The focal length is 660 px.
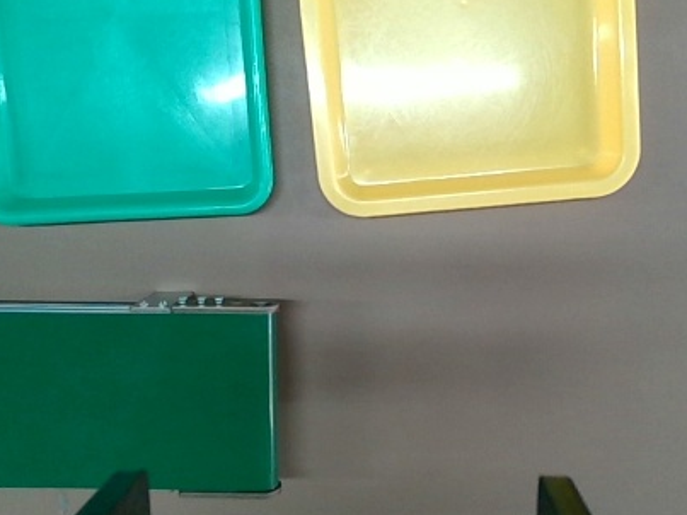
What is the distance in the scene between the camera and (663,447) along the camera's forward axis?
58.3 cm

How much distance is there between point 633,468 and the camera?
58.8cm

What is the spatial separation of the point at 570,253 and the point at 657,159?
0.109m

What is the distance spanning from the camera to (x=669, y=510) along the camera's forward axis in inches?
23.28

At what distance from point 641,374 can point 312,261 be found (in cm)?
31.1

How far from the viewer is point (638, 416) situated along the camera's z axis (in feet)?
1.903

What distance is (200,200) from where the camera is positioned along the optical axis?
22.33 inches

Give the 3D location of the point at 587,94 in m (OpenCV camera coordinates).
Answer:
(0.206, -0.138, 0.541)

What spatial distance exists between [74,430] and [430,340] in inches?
11.95

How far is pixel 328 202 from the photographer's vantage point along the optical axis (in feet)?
1.880

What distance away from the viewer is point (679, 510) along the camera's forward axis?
0.591 metres

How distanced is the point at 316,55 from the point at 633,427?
1.409ft

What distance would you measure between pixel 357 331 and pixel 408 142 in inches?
6.77

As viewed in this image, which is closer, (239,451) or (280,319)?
(239,451)

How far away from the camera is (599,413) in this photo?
1.911 ft

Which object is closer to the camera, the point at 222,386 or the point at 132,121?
the point at 222,386

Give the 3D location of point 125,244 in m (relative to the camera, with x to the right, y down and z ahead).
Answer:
(-0.190, -0.011, 0.593)

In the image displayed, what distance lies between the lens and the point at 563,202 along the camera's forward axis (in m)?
0.556

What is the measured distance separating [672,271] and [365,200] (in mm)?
277

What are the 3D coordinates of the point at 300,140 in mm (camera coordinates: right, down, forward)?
(-36, -100, 567)
